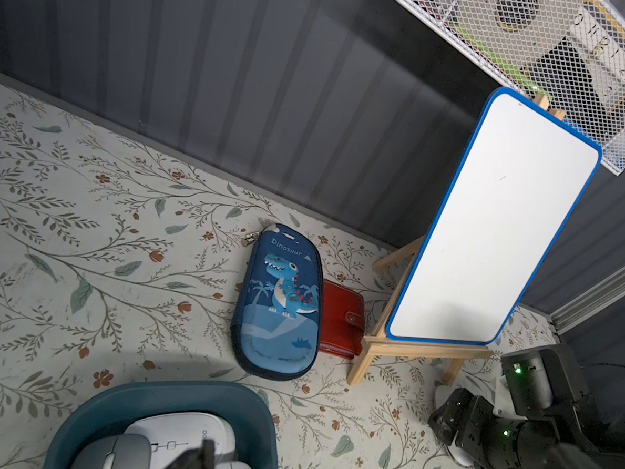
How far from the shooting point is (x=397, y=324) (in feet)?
1.41

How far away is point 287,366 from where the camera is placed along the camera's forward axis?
41.2 cm

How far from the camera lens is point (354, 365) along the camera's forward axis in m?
0.49

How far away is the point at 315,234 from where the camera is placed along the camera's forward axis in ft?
2.04

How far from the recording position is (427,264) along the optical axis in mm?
400

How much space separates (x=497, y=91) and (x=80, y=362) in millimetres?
476

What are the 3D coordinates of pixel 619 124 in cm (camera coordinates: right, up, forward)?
(37.4, 12.7, 38.3)

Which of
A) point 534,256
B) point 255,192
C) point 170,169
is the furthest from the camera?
point 255,192

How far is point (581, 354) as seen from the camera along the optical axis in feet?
2.42

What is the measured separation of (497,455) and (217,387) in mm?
309

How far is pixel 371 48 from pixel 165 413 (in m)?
0.48

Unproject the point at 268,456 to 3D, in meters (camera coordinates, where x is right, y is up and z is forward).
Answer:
(-0.039, -0.192, 0.324)

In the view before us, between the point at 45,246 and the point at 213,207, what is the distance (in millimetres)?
197

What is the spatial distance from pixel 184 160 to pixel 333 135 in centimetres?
23.5

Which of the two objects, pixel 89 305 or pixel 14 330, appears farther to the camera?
pixel 89 305

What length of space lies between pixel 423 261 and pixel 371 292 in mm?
205

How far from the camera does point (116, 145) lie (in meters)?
0.57

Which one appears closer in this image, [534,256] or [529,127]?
[529,127]

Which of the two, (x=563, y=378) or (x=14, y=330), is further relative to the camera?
(x=14, y=330)

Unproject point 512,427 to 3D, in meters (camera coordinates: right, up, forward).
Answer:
(0.216, -0.196, 0.337)

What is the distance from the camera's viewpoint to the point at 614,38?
35.2 centimetres

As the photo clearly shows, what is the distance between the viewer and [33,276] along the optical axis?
0.41 meters

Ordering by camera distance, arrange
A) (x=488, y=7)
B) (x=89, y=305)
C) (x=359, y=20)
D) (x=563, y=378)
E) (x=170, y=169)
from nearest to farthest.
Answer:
(x=563, y=378)
(x=488, y=7)
(x=89, y=305)
(x=359, y=20)
(x=170, y=169)
